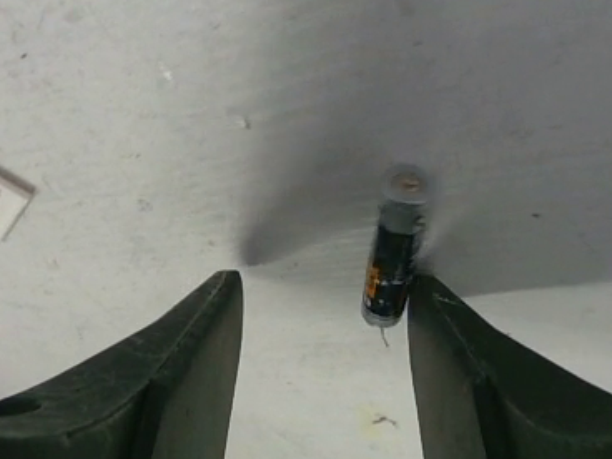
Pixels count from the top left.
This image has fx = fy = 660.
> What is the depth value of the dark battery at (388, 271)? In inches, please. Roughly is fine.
about 6 inches
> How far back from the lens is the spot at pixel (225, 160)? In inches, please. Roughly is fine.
about 5 inches
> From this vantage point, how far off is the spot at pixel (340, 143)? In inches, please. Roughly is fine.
about 5 inches
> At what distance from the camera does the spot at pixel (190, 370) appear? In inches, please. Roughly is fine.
about 4 inches
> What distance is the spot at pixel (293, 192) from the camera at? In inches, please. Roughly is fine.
about 5 inches
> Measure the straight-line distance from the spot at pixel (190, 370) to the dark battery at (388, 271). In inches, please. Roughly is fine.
about 2 inches
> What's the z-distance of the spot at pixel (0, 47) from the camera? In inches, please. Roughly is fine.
about 5 inches
